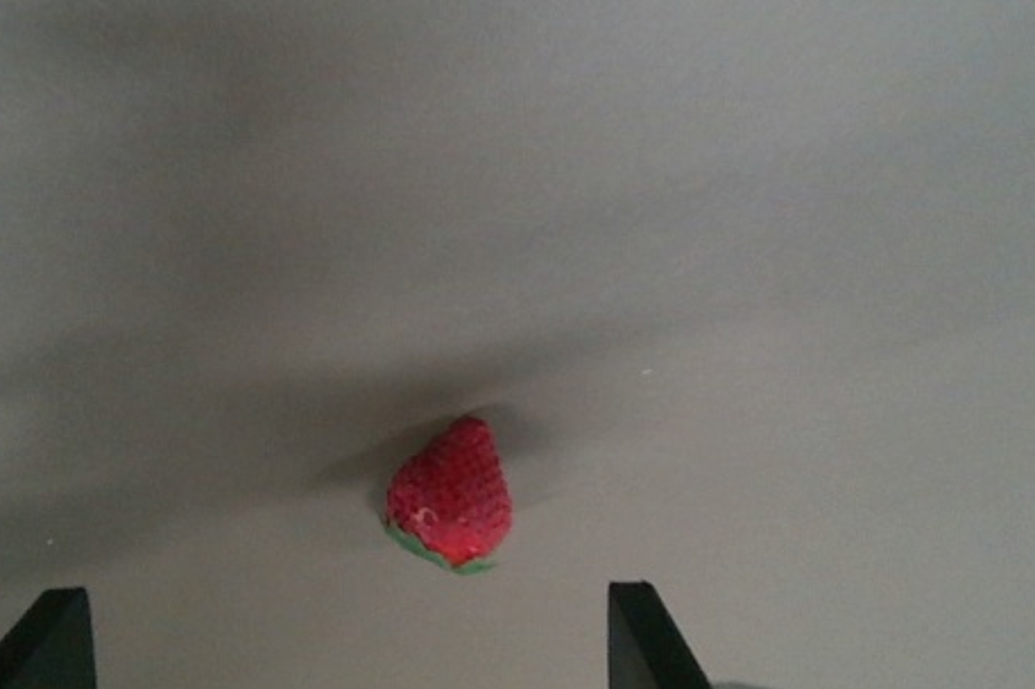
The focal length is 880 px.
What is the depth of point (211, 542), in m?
0.231
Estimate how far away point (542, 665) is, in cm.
25.5
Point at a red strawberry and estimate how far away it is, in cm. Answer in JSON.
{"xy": [451, 511], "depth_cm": 21.3}
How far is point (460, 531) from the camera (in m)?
0.214
